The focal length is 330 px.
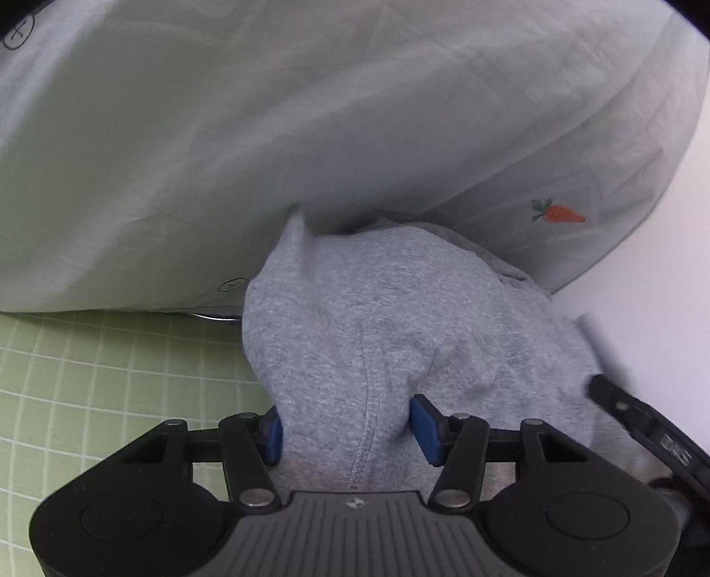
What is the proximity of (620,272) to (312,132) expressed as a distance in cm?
31.3

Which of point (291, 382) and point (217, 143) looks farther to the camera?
point (217, 143)

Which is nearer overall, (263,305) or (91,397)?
(263,305)

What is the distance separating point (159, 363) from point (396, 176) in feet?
0.90

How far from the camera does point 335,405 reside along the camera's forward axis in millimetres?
113

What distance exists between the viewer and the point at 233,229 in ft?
0.79

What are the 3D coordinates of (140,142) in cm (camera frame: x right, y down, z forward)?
(-13.1, -11.0, 15.0)

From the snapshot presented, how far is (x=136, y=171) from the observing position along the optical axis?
0.17 metres

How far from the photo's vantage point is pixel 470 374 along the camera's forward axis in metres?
0.15

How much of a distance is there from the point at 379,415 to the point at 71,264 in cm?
28.7

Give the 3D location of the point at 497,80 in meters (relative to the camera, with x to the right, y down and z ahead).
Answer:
(0.092, -0.156, 0.158)

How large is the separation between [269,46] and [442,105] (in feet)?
0.37

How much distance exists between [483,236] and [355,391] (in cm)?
23.2

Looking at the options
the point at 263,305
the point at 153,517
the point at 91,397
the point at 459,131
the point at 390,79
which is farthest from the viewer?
the point at 91,397

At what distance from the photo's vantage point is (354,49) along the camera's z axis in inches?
5.37

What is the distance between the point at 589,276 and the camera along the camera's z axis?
0.943 ft

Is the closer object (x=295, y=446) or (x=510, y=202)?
(x=295, y=446)

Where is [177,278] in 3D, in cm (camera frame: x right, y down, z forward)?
(-16.2, -4.1, 27.2)

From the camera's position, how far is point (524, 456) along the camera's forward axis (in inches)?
3.00

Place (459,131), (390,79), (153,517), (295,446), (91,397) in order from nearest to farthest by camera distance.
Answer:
(153,517), (295,446), (390,79), (459,131), (91,397)

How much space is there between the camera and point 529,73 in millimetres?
151

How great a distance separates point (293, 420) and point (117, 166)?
7.66 inches

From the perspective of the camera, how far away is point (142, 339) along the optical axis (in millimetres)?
293
